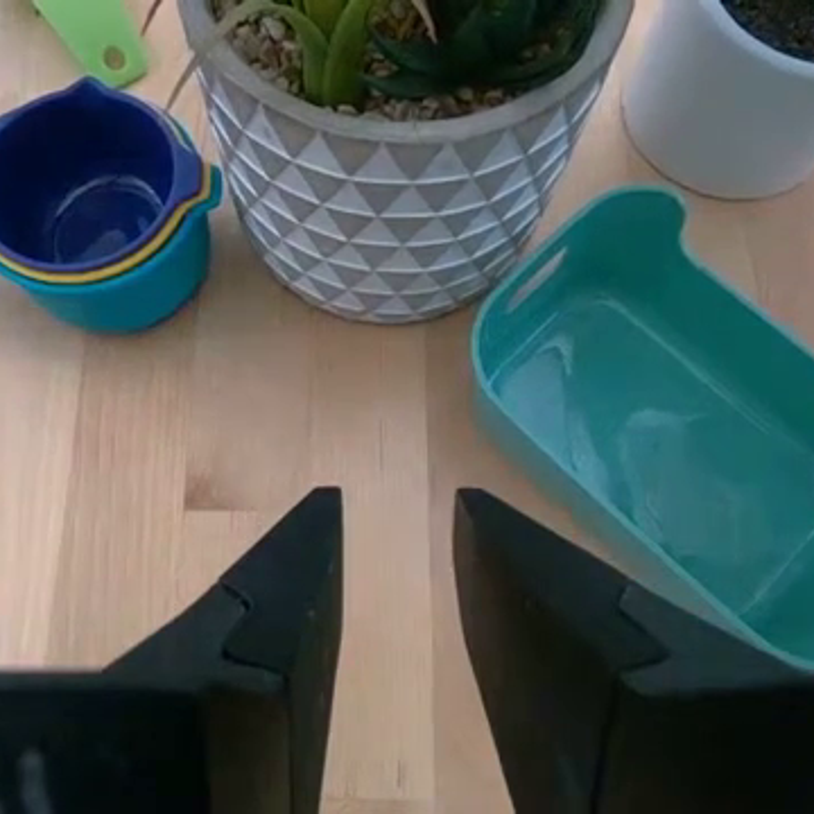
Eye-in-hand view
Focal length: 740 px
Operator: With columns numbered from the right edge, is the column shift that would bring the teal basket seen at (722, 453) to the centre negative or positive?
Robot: positive
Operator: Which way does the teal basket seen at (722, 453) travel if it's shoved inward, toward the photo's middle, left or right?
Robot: left
